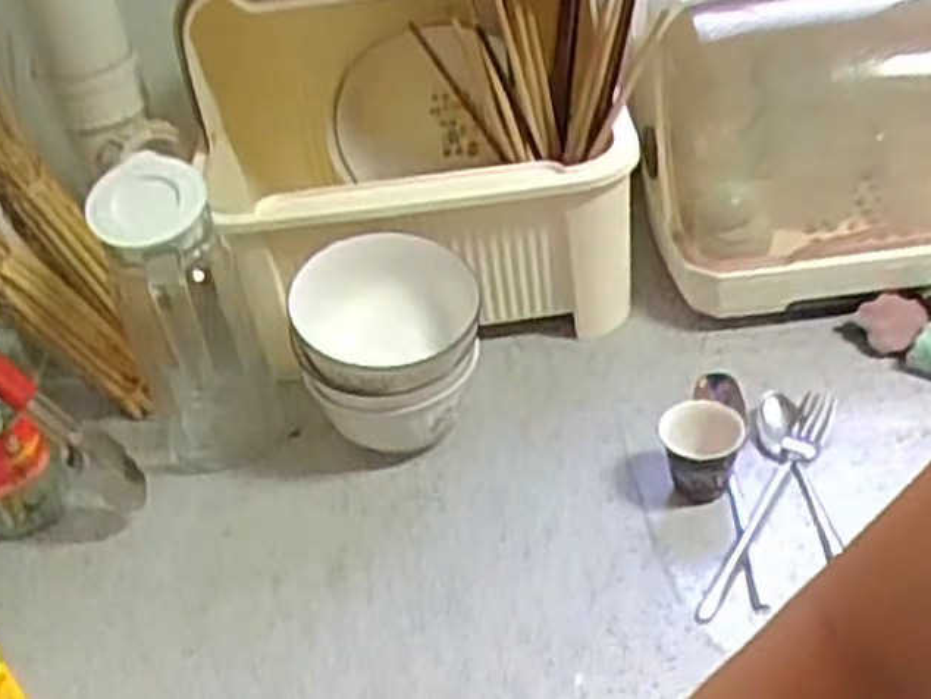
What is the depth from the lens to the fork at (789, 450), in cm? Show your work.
Edges: (776, 391), (706, 623)
Physical span across the line of sight ≈ 16.0 cm
Span in the image = √((776 − 706)² + (623 − 391)²) = 242 px
Focal length ≈ 1130 px
Depth = focal length × physical span ÷ span in the image = 1130 × 16.0 ÷ 242 = 74.7 cm
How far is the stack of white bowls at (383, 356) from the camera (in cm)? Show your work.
Edges: (383, 231), (383, 453)
Physical span across the line of sight ≈ 15.8 cm
Span in the image = 453 − 231 = 222 px
Depth = focal length × physical span ÷ span in the image = 1130 × 15.8 ÷ 222 = 80.4 cm
